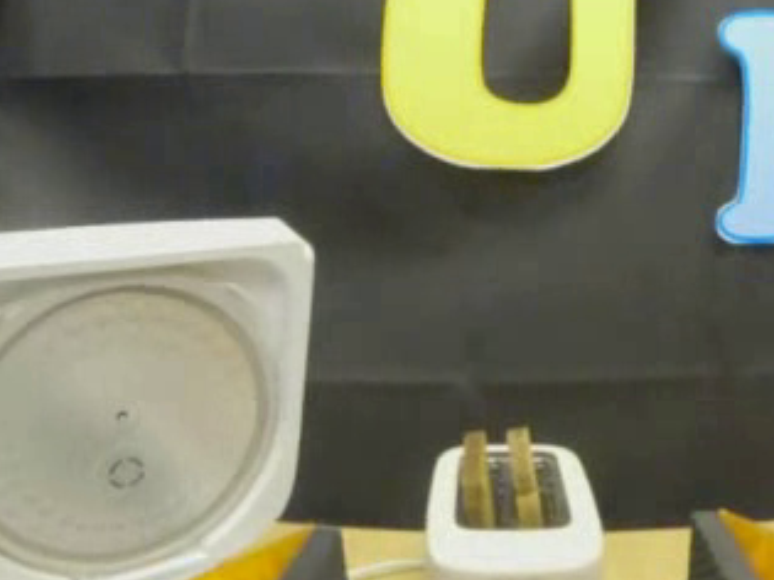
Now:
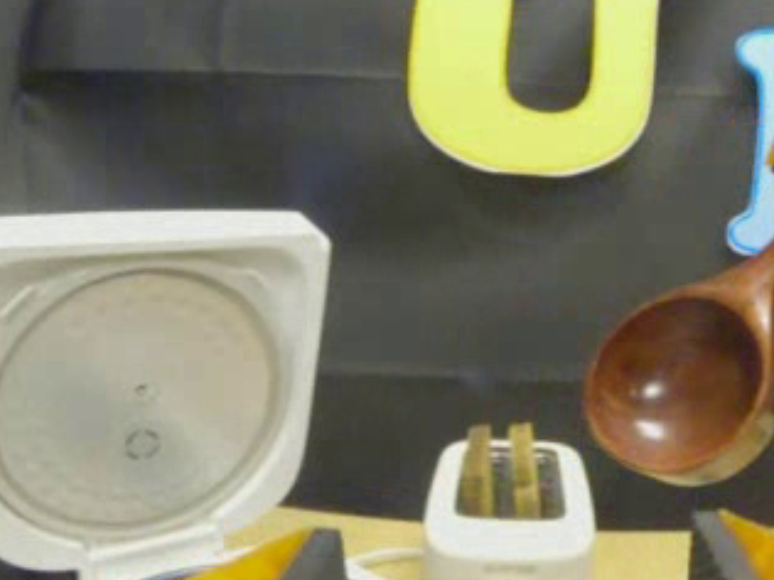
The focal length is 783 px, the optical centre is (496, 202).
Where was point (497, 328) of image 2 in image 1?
[479, 332]
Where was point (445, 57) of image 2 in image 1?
[419, 51]
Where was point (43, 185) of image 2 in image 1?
[6, 200]
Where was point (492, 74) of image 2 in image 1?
[468, 67]
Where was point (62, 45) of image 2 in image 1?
[22, 52]
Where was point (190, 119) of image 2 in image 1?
[154, 125]
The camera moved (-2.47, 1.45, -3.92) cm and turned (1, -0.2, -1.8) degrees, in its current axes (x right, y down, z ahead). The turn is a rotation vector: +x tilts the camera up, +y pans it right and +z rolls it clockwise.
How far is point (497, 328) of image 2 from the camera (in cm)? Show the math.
In image 1: (479, 332)
Lens distortion: too large to triangulate
Depth by eye ~ 96.0 cm
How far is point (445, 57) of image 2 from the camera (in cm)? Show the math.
In image 1: (419, 51)
Lens distortion: too large to triangulate
Depth by eye ~ 96.6 cm
